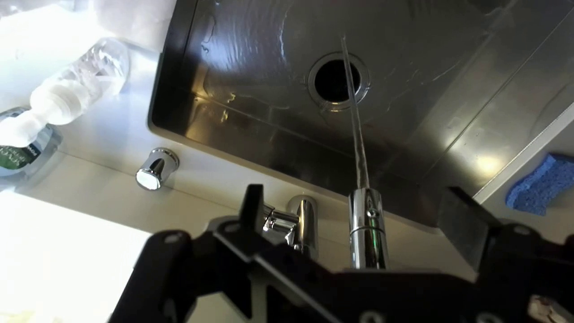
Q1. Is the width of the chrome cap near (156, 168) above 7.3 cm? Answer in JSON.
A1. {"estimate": false}

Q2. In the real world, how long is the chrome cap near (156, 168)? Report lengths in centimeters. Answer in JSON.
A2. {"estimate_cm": 7.3}

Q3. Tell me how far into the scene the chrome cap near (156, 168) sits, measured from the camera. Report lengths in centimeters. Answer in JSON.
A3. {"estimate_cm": 49.0}

